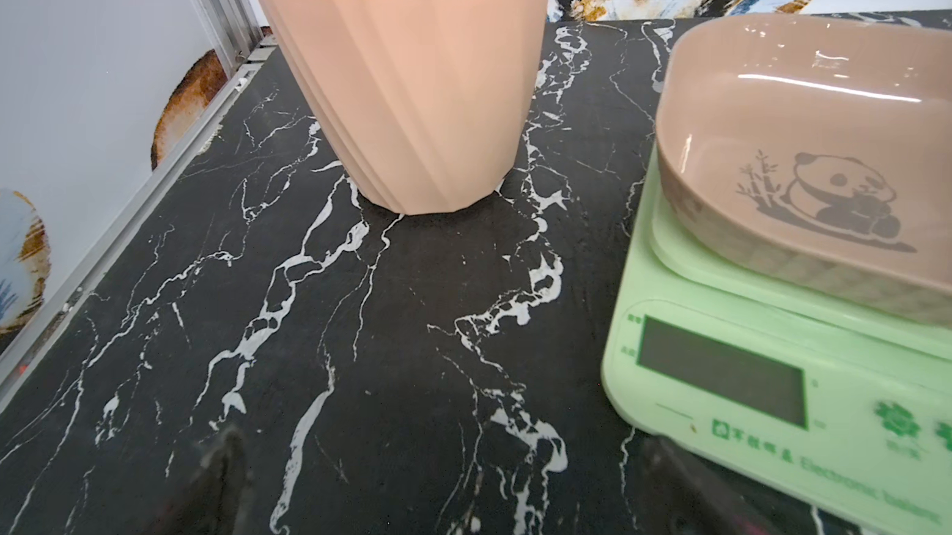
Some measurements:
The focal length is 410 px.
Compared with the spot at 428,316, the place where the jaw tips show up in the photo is lower.
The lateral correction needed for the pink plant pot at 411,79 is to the left.
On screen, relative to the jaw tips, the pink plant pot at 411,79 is higher.
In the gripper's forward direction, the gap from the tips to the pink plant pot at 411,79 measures 0.10 m.
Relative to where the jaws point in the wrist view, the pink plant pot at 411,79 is 0.06 m up.
